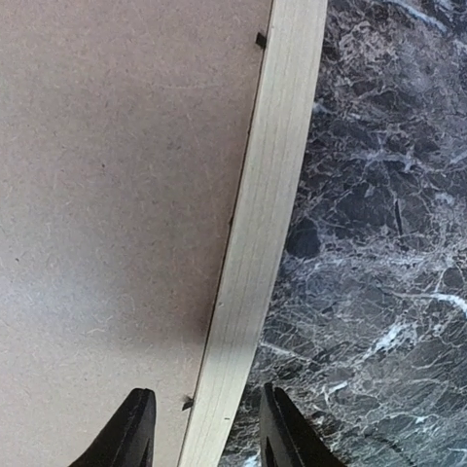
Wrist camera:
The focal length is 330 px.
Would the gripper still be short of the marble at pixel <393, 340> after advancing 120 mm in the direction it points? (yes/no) no
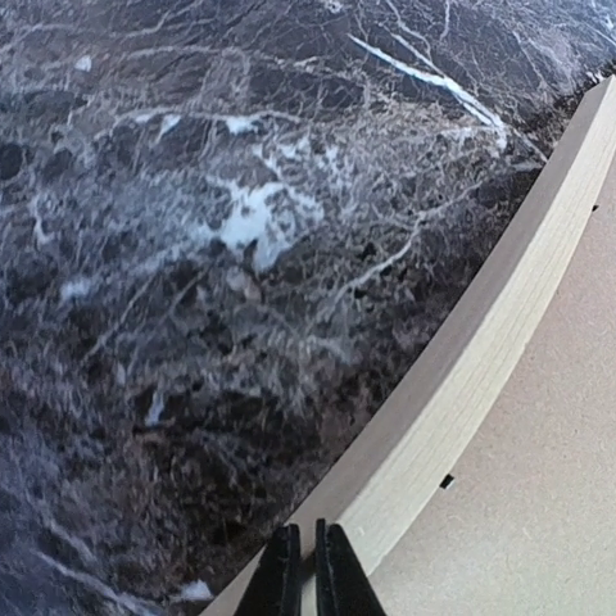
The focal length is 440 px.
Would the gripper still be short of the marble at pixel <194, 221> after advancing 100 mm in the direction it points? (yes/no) no
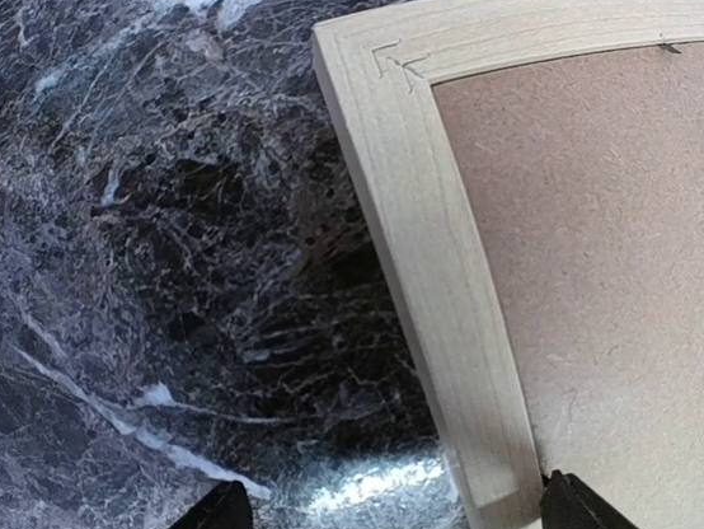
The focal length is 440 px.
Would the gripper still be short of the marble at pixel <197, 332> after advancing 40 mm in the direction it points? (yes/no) no
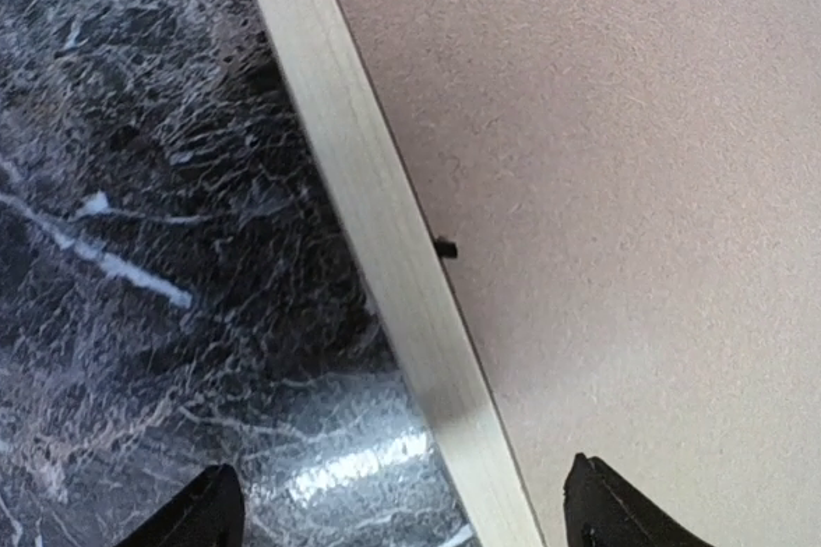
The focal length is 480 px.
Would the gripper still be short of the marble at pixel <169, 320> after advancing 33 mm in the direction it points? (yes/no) yes
